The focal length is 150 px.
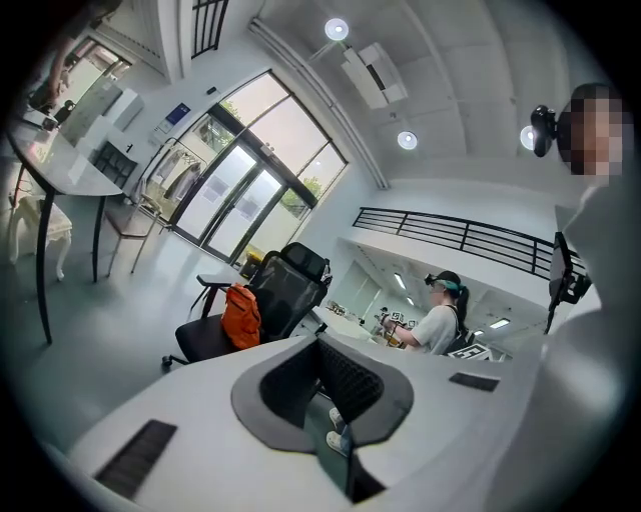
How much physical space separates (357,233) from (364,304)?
3.845 m

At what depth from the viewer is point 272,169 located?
3233mm

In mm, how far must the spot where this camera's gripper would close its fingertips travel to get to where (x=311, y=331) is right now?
3223

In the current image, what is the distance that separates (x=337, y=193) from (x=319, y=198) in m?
0.514

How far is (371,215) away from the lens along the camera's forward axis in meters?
4.453

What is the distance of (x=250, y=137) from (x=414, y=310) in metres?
7.931

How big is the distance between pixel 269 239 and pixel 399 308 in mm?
5890

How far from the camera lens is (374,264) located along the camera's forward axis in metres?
5.649

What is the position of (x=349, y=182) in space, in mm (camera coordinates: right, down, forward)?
(855, -2224, 4294)

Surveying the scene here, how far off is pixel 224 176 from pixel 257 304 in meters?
3.182

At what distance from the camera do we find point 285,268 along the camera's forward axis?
1.083 m

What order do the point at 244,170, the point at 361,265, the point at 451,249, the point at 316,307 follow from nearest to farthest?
the point at 316,307
the point at 451,249
the point at 244,170
the point at 361,265

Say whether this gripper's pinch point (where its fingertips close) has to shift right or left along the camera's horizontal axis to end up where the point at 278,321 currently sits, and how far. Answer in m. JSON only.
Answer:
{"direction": "left", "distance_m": 0.286}

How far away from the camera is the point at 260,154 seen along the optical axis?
9.724ft

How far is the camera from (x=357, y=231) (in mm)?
4250

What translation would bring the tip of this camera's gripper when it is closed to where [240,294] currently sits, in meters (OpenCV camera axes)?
(-0.442, 0.160, 0.642)

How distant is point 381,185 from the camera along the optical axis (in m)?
4.699

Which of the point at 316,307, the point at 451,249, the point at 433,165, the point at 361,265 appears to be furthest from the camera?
the point at 361,265

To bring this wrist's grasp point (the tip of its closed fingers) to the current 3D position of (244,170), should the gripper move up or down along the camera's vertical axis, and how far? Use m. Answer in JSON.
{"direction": "up", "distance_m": 1.979}

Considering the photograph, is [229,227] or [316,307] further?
[229,227]

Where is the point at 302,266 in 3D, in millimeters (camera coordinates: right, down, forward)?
(-131, 82, 1094)

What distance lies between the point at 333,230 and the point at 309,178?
64.09 inches

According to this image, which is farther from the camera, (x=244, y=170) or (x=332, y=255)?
(x=332, y=255)

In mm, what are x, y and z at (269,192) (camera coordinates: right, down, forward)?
(-1242, -1539, 3427)

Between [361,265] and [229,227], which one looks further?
[361,265]

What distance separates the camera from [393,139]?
12.943 ft

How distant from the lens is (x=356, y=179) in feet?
14.515
